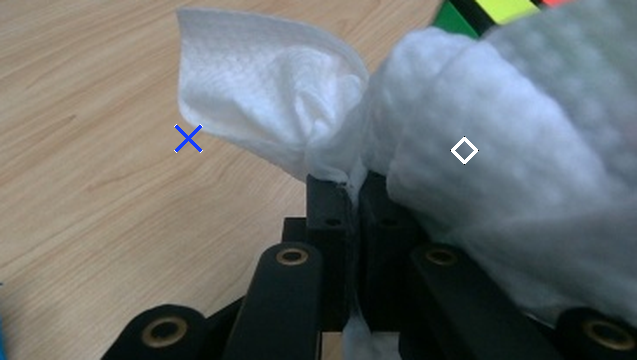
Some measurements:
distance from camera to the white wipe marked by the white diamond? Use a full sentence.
The white wipe marked by the white diamond lies at roughly 72 mm from the camera.
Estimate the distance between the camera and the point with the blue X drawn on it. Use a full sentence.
The distance between the camera and the point with the blue X drawn on it comes out to 228 mm.
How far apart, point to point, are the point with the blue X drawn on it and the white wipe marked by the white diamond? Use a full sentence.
Measured in 3D, the distance from the point with the blue X drawn on it to the white wipe marked by the white diamond is 189 mm.
